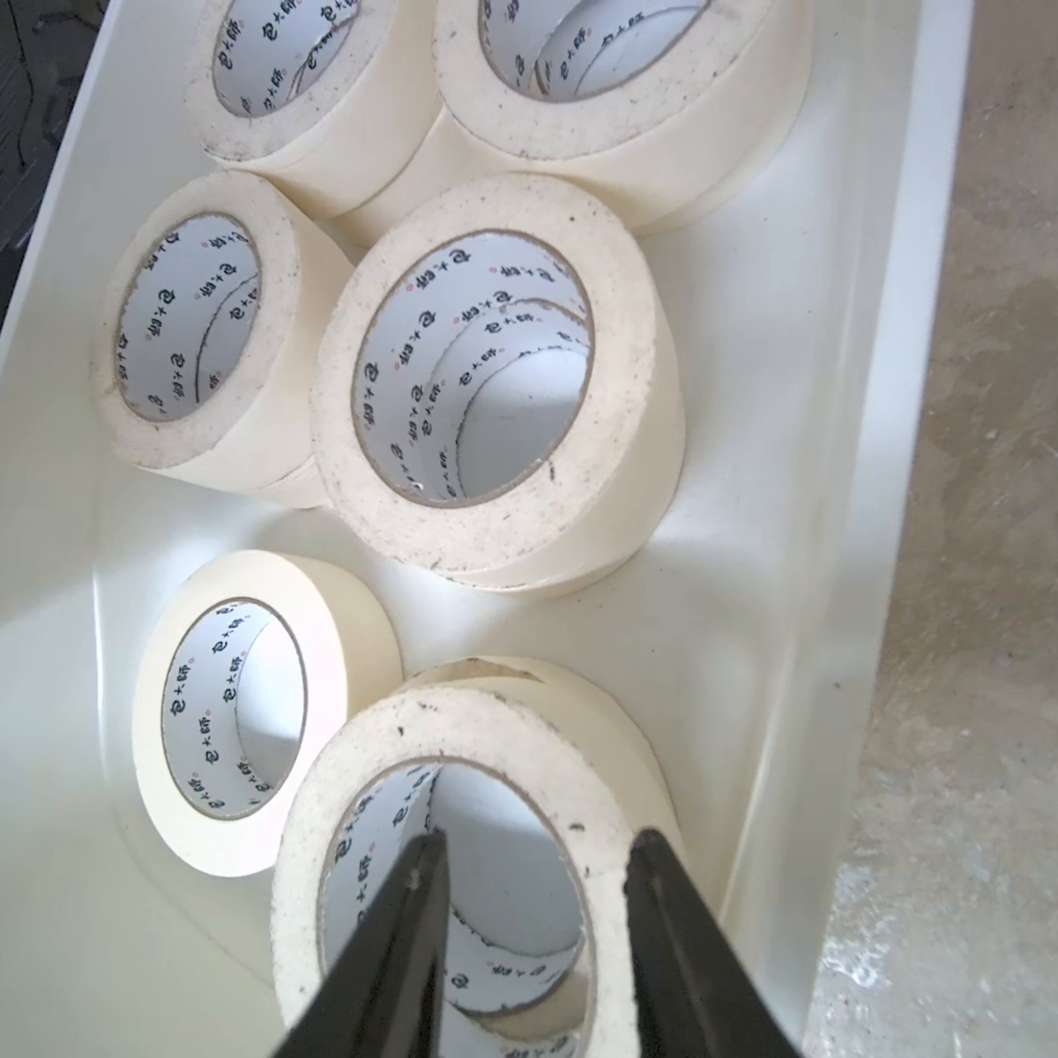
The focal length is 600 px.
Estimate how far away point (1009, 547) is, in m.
0.178
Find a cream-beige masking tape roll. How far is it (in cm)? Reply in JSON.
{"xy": [230, 273], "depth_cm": 26.9}
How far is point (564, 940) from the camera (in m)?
0.205
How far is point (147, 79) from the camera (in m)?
0.273
